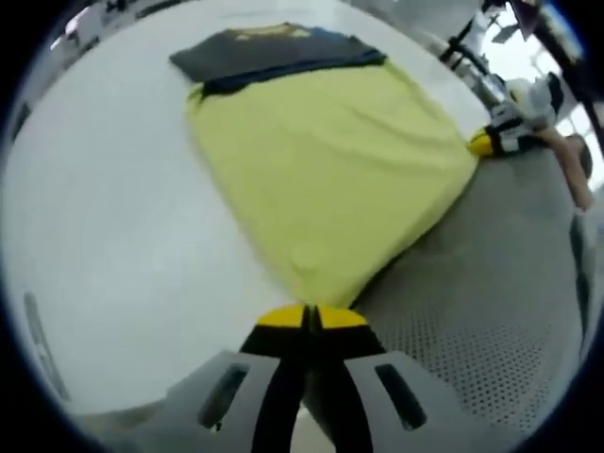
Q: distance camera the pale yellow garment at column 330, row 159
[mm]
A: Roughly 160mm.
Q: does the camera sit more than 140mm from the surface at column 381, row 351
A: no
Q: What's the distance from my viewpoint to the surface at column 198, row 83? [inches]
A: About 5.9in.
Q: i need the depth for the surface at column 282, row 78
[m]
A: Roughly 0.185m from the viewpoint.
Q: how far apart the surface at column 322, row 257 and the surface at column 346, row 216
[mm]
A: Roughly 36mm in a straight line.
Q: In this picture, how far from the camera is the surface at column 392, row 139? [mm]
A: The camera is 189mm from the surface at column 392, row 139.
